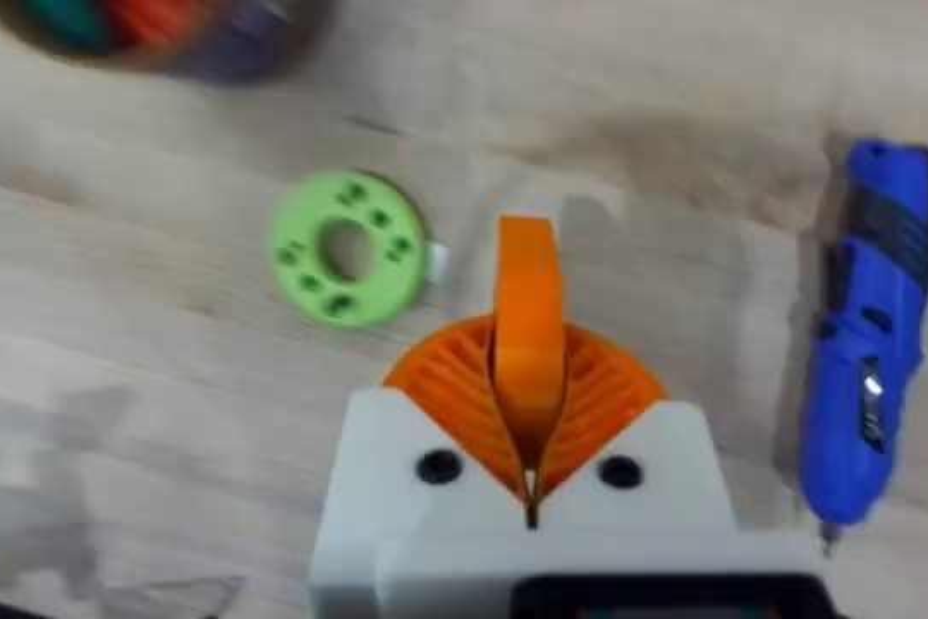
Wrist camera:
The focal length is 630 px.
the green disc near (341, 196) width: 0.089 metres.
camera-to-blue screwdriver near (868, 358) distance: 0.328 metres.
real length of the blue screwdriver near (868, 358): 0.207 metres.
